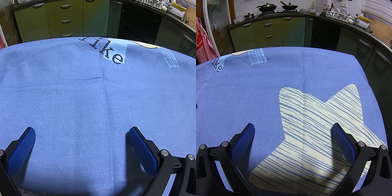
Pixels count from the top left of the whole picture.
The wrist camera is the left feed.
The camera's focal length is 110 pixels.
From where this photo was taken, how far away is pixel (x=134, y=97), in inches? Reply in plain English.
Pixel (x=134, y=97) is at a depth of 5.8 inches.
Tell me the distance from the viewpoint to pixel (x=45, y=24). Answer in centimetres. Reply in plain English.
From where the picture was taken, pixel (x=45, y=24) is about 107.0 centimetres away.
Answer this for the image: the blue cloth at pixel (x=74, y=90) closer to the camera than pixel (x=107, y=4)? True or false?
True
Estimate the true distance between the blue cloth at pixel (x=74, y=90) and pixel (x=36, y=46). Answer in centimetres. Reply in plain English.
The blue cloth at pixel (x=74, y=90) and pixel (x=36, y=46) sit about 12.5 centimetres from each other.
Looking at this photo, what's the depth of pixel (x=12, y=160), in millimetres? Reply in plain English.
The z-distance from the camera to pixel (x=12, y=160) is 52 millimetres.
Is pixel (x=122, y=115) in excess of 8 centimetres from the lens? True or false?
True
